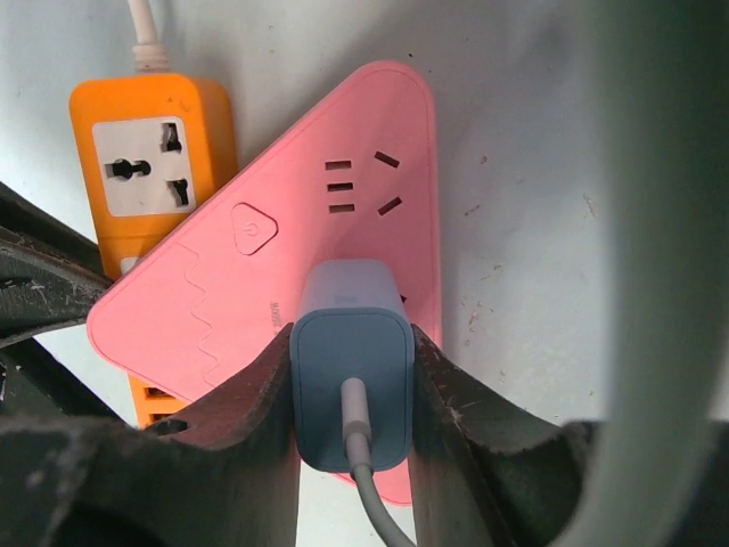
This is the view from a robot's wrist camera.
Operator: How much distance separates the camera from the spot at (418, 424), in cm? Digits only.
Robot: 10.4
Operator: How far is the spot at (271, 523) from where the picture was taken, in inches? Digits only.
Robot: 3.1
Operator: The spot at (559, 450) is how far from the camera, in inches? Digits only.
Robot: 1.6
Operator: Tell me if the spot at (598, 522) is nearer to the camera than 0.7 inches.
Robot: No
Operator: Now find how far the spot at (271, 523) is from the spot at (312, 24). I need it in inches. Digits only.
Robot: 6.2
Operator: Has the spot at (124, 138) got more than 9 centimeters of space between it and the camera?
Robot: Yes
